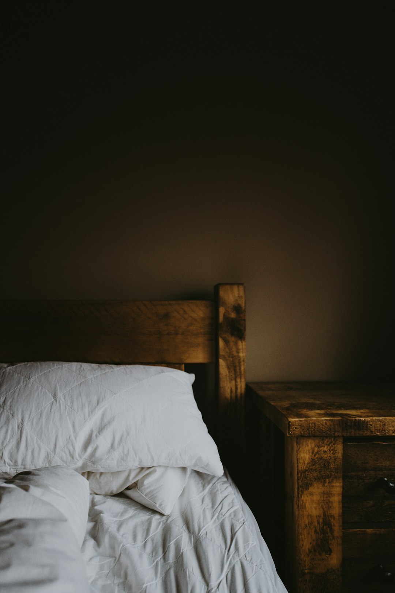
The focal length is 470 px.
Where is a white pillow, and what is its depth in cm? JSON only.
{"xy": [143, 486], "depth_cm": 116.1}
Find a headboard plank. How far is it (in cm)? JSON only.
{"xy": [230, 375], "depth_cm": 154.7}
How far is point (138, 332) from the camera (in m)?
1.564
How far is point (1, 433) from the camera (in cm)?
116.4
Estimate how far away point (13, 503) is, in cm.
84.7
